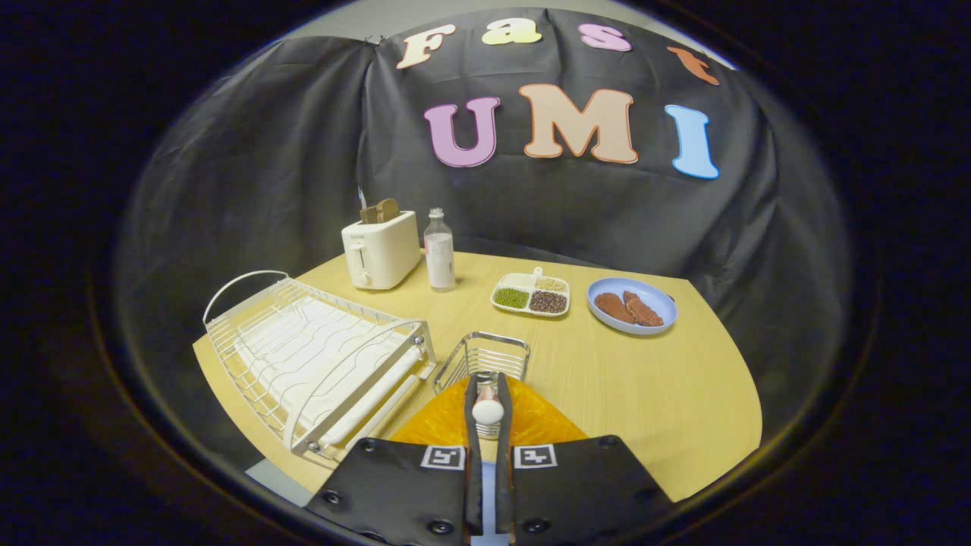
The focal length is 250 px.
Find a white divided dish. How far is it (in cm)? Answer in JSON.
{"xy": [520, 281], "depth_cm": 53.8}
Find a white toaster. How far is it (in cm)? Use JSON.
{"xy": [382, 251], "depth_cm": 50.1}
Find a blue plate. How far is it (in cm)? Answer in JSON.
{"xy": [615, 285], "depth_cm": 49.4}
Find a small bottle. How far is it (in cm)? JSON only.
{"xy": [440, 252], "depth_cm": 49.6}
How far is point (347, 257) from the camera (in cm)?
50.7
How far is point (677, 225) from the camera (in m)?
0.564
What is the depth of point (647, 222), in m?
0.609
